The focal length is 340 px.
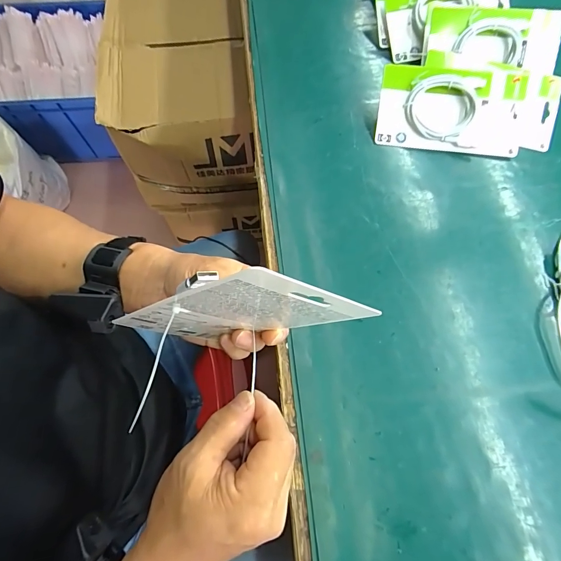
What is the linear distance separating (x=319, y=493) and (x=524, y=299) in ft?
0.97

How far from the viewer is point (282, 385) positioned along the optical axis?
0.33m

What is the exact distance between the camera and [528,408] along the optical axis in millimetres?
335

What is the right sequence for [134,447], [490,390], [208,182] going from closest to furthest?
[490,390] < [134,447] < [208,182]

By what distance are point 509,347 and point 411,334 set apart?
10.2 cm

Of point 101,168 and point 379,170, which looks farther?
point 101,168

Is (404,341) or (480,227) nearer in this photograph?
(404,341)

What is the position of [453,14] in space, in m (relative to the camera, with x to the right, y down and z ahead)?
(0.233, -0.360, 0.462)

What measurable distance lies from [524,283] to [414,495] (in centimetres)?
25.5

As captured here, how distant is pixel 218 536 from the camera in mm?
202

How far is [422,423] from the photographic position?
324 mm

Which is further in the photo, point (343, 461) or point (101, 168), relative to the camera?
point (101, 168)

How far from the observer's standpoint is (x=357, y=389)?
0.33 meters

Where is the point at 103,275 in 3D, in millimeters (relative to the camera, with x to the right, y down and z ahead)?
(-165, -5, 318)

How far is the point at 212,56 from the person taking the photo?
75.2 centimetres

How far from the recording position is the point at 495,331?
361 mm

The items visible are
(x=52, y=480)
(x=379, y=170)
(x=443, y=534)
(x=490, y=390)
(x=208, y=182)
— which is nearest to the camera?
(x=52, y=480)

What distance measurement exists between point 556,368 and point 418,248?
182 mm

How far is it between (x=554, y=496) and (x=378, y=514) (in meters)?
0.16

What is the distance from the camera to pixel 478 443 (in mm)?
321

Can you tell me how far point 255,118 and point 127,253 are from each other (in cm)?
25.1

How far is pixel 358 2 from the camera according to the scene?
1.828 ft

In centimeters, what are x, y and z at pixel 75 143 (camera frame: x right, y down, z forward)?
(-74.0, -49.4, 123.4)
